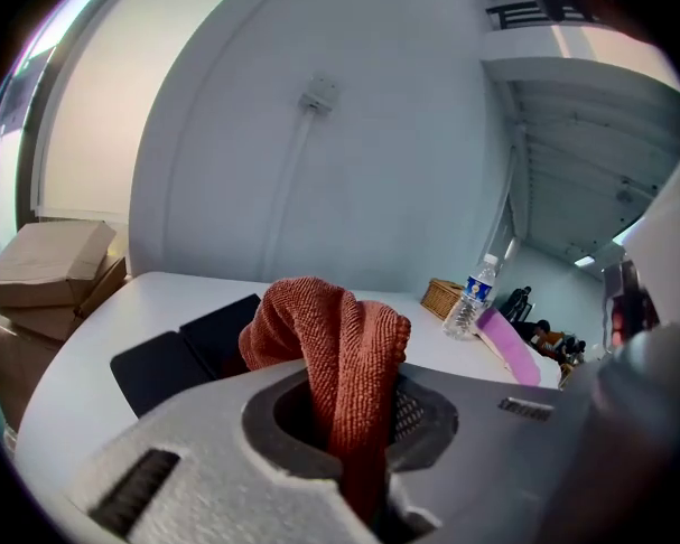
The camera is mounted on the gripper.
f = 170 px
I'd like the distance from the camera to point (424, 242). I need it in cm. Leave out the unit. 71.7
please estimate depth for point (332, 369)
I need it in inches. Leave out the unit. 3.0
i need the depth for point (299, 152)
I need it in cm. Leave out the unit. 37.2
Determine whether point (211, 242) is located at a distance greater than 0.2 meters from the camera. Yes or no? yes
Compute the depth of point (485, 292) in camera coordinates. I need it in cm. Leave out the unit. 32.2
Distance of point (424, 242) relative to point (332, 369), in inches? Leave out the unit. 30.4
